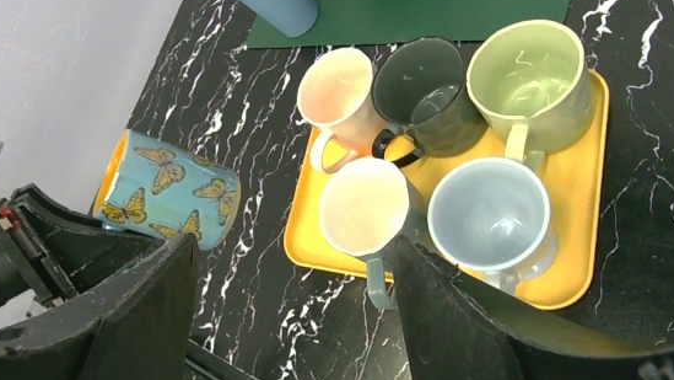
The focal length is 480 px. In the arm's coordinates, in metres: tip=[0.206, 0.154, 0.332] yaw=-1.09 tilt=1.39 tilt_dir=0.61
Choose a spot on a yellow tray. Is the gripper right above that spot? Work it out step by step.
Yellow tray: at (572, 171)
Where the gripper would land: (527, 356)
Offset right in the image ≈ 0.069 m
Offset up in the image ≈ 0.145 m
Image right, in the arm's axes = (cos(yaw), sin(yaw)) = (cos(-1.09), sin(-1.09)) = (0.462, -0.887)
Image up, in the arm's axes = (-sin(yaw), cos(yaw)) = (0.887, 0.462)
Move = offset right * image right + offset up * image up = 0.069 * (0.462, -0.887) + 0.145 * (0.887, 0.462) = (0.160, 0.006) m
Goal = tip + move = (0.206, 0.154) + (0.160, 0.006) = (0.366, 0.160) m
Length of the move = sqrt(0.160^2 + 0.006^2) = 0.160 m
Lined up (within 0.02 m)? 0.160 >= 0.02, so no
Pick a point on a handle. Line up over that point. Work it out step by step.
Handle: at (376, 276)
Where the gripper would land: (527, 356)
Offset right in the image ≈ -0.076 m
Offset up in the image ≈ 0.055 m
Image right, in the arm's axes = (cos(yaw), sin(yaw)) = (cos(-1.09), sin(-1.09)) = (0.462, -0.887)
Image up, in the arm's axes = (-sin(yaw), cos(yaw)) = (0.887, 0.462)
Move = offset right * image right + offset up * image up = -0.076 * (0.462, -0.887) + 0.055 * (0.887, 0.462) = (0.014, 0.093) m
Goal = tip + move = (0.206, 0.154) + (0.014, 0.093) = (0.220, 0.247) m
Length of the move = sqrt(0.014^2 + 0.093^2) = 0.094 m
Already lined up (within 0.02 m)? 0.094 >= 0.02, so no
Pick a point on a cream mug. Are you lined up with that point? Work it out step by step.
Cream mug: at (333, 101)
Where the gripper would land: (527, 356)
Offset right in the image ≈ -0.132 m
Offset up in the image ≈ 0.270 m
Image right, in the arm's axes = (cos(yaw), sin(yaw)) = (cos(-1.09), sin(-1.09)) = (0.462, -0.887)
Image up, in the arm's axes = (-sin(yaw), cos(yaw)) = (0.887, 0.462)
Move = offset right * image right + offset up * image up = -0.132 * (0.462, -0.887) + 0.270 * (0.887, 0.462) = (0.179, 0.242) m
Goal = tip + move = (0.206, 0.154) + (0.179, 0.242) = (0.385, 0.396) m
Length of the move = sqrt(0.179^2 + 0.242^2) = 0.301 m
Lined up (within 0.02 m)? 0.301 >= 0.02, so no
